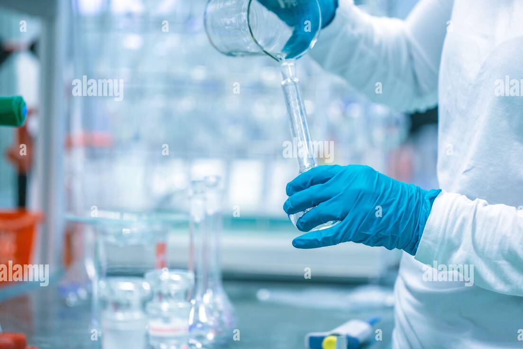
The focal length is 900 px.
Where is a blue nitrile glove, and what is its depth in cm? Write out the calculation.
Position in the image: (358, 208)
Endpoints: (287, 200), (427, 217)
Span in pixels = sqrt((427 - 287)^2 + (217 - 200)^2) = 141 px
Physical span ≈ 17.0 cm
Distance from the camera = focal length * physical span / span in pixels = 900 * 17.0 / 141 = 108.5 cm
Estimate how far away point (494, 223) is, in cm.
106.7
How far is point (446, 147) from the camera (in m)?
1.242
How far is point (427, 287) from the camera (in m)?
1.194
